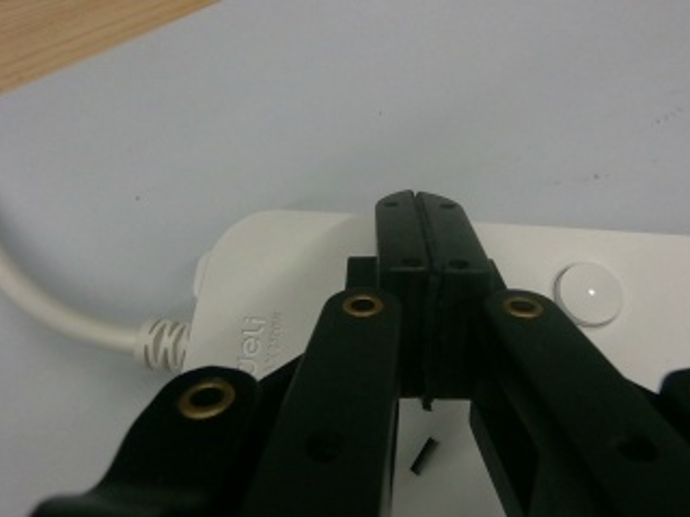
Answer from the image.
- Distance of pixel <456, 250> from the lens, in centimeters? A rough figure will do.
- 8cm
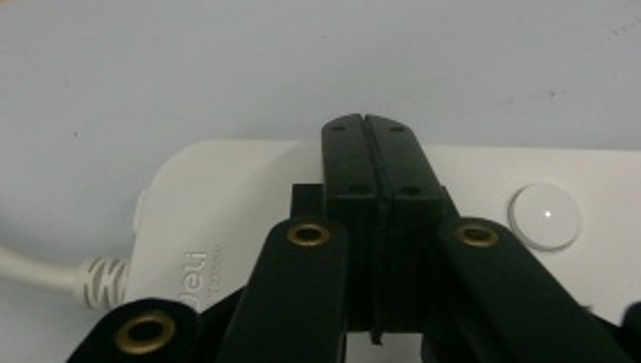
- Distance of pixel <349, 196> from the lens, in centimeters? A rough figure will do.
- 8cm
